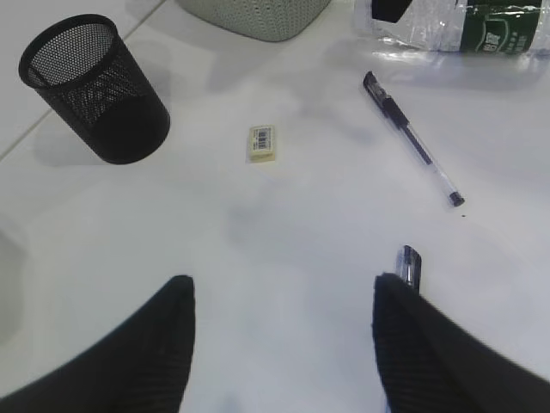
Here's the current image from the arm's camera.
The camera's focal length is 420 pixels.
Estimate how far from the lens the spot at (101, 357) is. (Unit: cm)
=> around 7.8 cm
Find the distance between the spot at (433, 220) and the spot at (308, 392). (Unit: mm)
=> around 150 mm
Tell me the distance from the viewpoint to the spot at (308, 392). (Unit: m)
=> around 0.272 m
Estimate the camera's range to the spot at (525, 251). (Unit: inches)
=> around 11.5 in
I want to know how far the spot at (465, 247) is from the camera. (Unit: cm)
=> around 30.0 cm
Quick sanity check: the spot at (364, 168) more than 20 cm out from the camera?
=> yep
